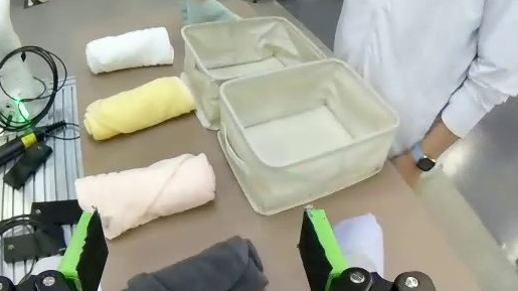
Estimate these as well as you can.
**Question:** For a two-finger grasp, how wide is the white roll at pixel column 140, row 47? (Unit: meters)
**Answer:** roughly 0.089 m

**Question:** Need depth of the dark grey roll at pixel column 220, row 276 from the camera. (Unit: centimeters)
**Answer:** Close to 46.2 cm.

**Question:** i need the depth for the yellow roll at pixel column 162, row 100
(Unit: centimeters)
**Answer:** I'd say 75.1 cm.

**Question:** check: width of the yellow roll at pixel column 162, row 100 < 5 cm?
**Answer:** No

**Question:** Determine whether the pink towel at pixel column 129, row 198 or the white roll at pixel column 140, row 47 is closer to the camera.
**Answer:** The pink towel is nearer.

